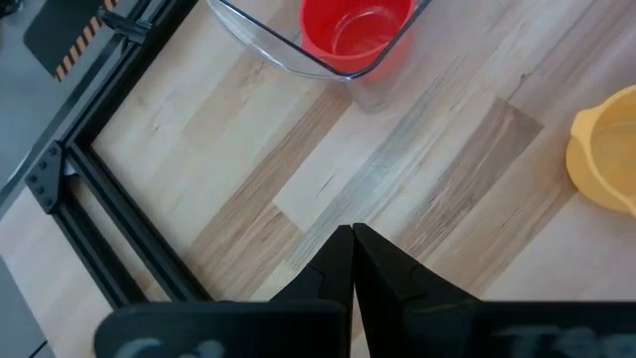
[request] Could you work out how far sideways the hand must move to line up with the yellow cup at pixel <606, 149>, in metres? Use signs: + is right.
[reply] +0.188
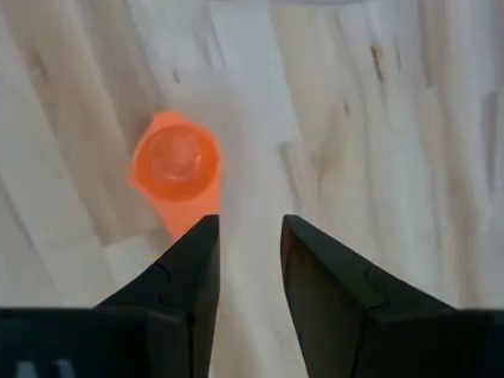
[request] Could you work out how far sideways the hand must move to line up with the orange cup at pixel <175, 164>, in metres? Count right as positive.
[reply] -0.039
